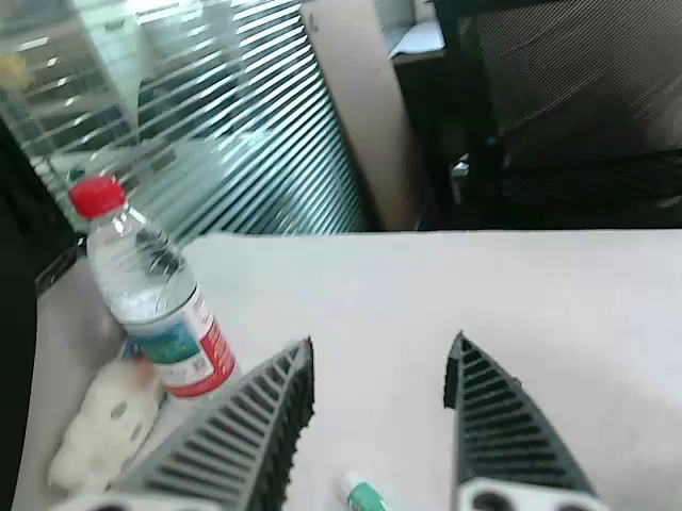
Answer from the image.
Query: What depth would a depth sensor at the camera report for the surface at (437, 247)?
A. 525 mm
B. 803 mm
C. 343 mm
Result: A.
Query: Is the surface at (665, 339) more in the foreground than the surface at (623, 44)?
A. No
B. Yes
Result: B.
Query: Can you tell how far the surface at (198, 84) is from the camera?
A. 226 mm
B. 849 mm
C. 1647 mm
D. 438 mm
Result: B.
Query: Which sits in front relative to the camera, the surface at (564, 376) or the surface at (654, 472)?
A. the surface at (564, 376)
B. the surface at (654, 472)
Result: B.
